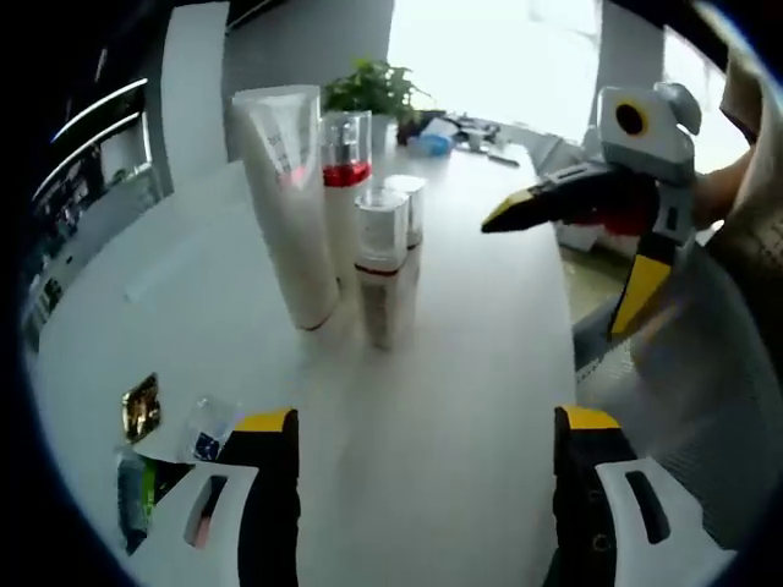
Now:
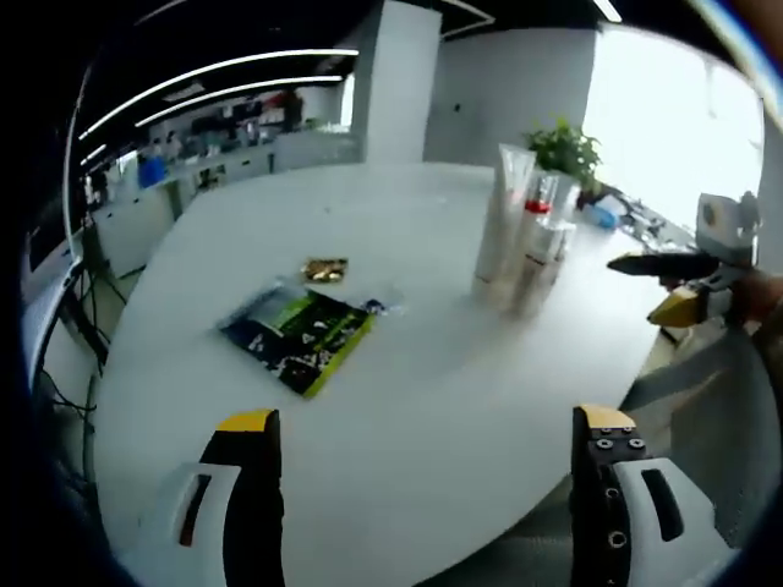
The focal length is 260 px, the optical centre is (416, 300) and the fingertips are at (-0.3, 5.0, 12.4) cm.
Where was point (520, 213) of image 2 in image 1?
[319, 197]
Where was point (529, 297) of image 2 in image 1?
[392, 325]
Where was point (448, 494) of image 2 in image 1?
out of view
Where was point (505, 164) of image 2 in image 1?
[258, 129]
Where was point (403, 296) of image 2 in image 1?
[230, 408]
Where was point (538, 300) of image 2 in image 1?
[406, 316]
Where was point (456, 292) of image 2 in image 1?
[289, 362]
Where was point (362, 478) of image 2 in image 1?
out of view
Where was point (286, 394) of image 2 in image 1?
out of view
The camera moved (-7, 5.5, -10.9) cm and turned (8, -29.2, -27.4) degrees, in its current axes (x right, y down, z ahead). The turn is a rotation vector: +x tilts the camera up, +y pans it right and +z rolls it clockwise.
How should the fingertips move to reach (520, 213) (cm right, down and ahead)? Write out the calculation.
Match in image 1: (319, 197)
Lens distortion: too large to triangulate
Estimated depth: about 25.9 cm
Right of the camera: about 11.5 cm
Down from the camera: about -9.6 cm
Offset = (right, down, depth) - fingertips = (11.5, -9.6, 25.9) - (-0.3, 5.0, 12.4) = (11.8, -14.6, 13.5) cm
Between the fingers? no
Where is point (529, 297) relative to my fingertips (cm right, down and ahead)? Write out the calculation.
Match in image 1: (392, 325)
Lens distortion: small
Without the rotation = (392, 325) rotated by (-8, 29.2, 27.4) degrees = (507, 383)
Disparity in y = 383 - 297 = 86 px
Pixels from centre = 383 - 300 = 83 px
Depth = (focal length * move down - pixels from centre * move ahead) / disparity = (260 * 5.5 - 83 * (-10.9)) / 86 = (1430 - (-904.7)) / 86 = 2334.7 / 86 = 27.1 cm
Right of the camera: about 12.6 cm
Down from the camera: about -0.3 cm
Offset = (right, down, depth) - fingertips = (12.6, -0.3, 27.1) - (-0.3, 5.0, 12.4) = (12.9, -5.3, 14.7) cm
Between the fingers? no
